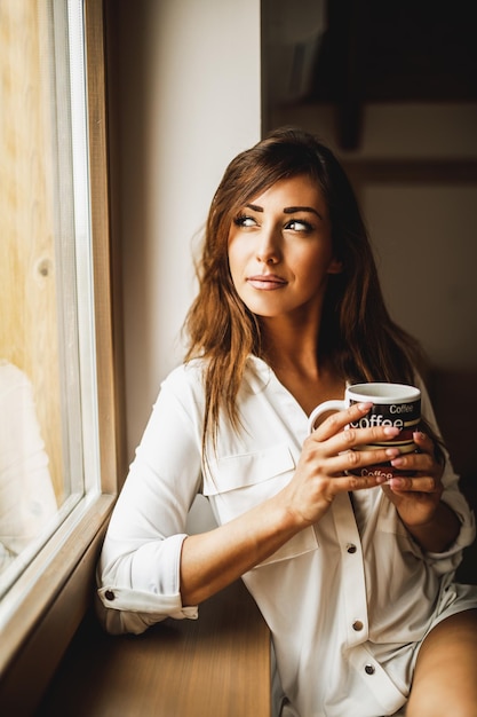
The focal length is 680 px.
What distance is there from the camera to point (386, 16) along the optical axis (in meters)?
2.06

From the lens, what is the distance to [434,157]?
7.00ft

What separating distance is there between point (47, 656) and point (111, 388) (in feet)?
1.72

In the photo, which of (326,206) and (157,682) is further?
(326,206)

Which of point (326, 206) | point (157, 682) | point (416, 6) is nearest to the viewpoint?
point (157, 682)

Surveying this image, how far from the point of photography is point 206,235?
128 centimetres

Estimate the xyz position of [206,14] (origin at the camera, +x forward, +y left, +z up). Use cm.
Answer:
(130, 6, 66)

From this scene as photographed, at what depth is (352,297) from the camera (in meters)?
1.35

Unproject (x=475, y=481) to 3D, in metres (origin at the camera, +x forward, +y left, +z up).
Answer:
(2.25, -0.79, -0.41)

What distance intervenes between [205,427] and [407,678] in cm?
52

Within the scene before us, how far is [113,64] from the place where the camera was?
1.28 m

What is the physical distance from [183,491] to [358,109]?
1494 mm

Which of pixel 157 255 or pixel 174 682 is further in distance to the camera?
pixel 157 255

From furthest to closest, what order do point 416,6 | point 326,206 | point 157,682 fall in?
point 416,6
point 326,206
point 157,682

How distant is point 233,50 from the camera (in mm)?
1312

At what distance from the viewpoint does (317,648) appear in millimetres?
1104

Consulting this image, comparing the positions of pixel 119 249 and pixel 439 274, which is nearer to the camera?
pixel 119 249

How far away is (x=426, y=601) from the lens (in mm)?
1168

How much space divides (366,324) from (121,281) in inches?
19.8

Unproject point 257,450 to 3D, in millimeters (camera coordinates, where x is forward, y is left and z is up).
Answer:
(1138, -33, -155)

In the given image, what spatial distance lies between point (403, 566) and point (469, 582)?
1.22 metres

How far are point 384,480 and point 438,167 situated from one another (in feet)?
4.86

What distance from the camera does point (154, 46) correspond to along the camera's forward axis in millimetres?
1310
